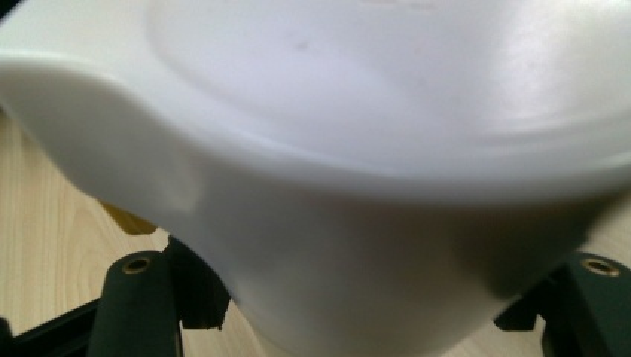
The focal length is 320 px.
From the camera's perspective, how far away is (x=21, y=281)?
19.6 cm

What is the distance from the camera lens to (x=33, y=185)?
0.244 m

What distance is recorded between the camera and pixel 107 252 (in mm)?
209

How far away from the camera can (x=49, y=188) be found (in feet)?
0.793

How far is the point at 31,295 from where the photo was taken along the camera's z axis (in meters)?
0.191

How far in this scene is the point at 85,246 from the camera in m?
0.211

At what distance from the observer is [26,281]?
0.196 m

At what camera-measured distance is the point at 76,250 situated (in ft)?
0.686

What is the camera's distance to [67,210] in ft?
0.750
